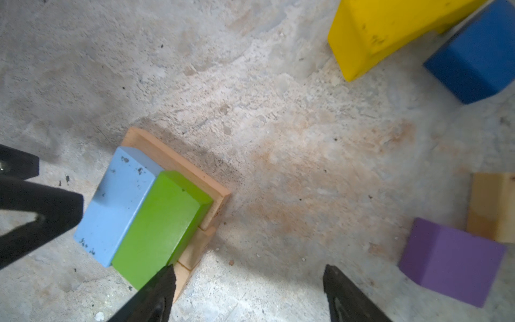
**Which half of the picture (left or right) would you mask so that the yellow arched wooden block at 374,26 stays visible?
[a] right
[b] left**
b

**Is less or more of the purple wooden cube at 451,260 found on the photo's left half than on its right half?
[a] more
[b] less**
b

